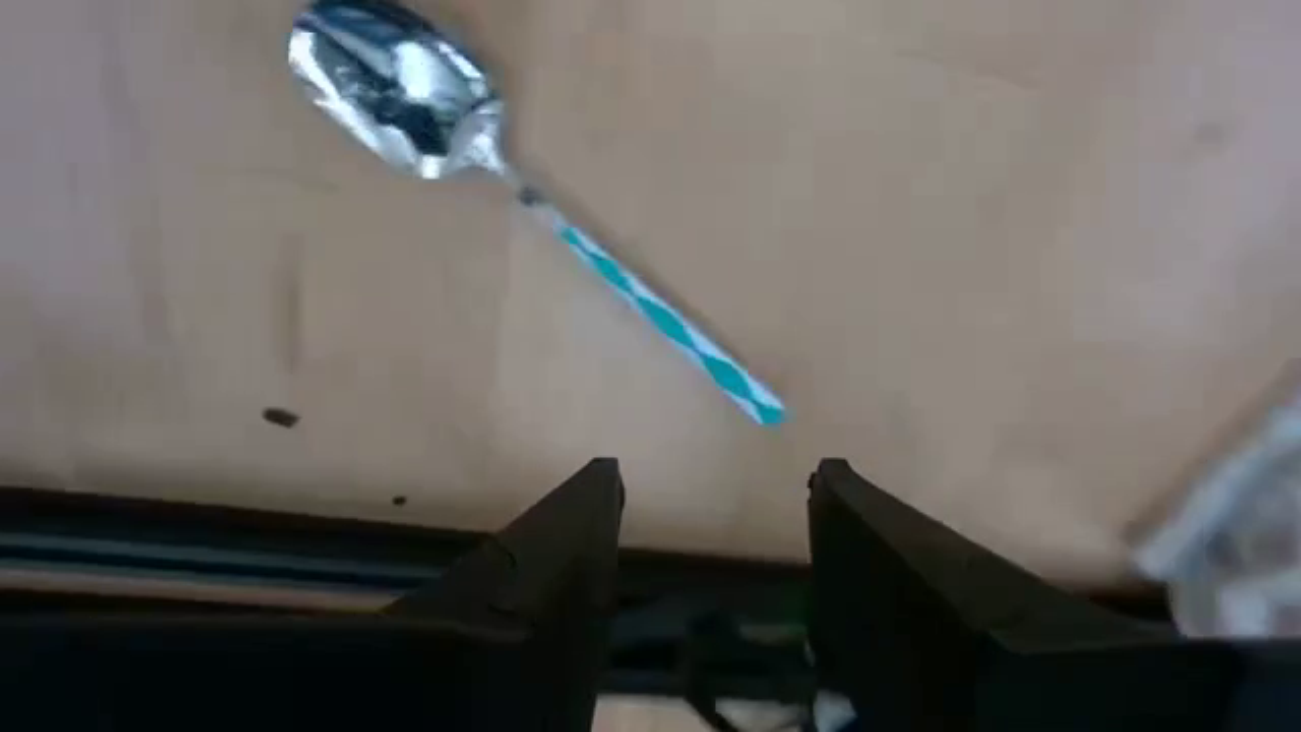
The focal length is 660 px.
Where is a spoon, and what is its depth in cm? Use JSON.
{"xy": [391, 78], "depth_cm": 16.2}
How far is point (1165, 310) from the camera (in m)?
0.221
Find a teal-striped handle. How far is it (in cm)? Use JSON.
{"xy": [742, 387], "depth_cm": 22.2}
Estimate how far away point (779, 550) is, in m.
0.271
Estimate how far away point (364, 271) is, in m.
0.196
